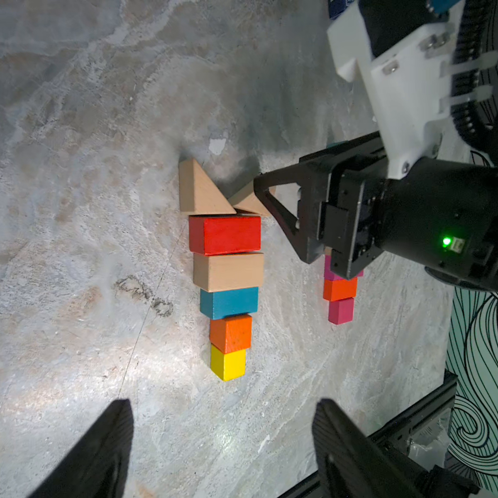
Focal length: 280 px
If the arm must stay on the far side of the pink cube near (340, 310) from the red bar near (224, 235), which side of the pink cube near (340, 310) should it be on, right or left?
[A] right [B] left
[A] right
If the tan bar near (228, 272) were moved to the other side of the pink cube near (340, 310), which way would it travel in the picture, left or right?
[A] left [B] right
[B] right
